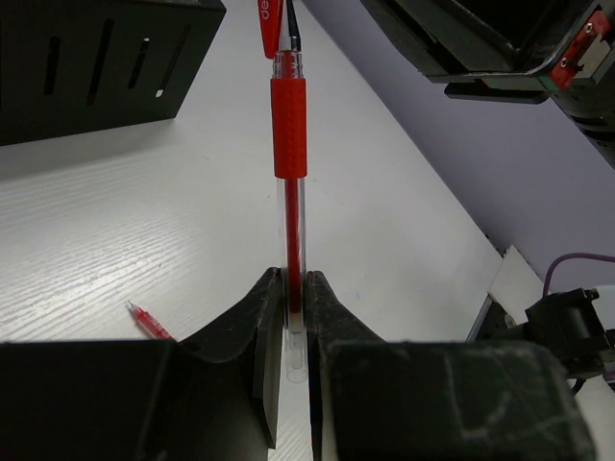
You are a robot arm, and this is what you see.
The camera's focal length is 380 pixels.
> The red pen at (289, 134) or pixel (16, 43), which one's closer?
The red pen at (289, 134)
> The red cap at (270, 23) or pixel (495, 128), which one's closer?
The red cap at (270, 23)
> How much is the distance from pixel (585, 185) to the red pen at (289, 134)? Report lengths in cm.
68.4 cm
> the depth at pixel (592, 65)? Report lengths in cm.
9.9 cm
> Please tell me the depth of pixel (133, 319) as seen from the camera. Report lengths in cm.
26.7 cm
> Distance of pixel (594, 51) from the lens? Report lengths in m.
0.098 m
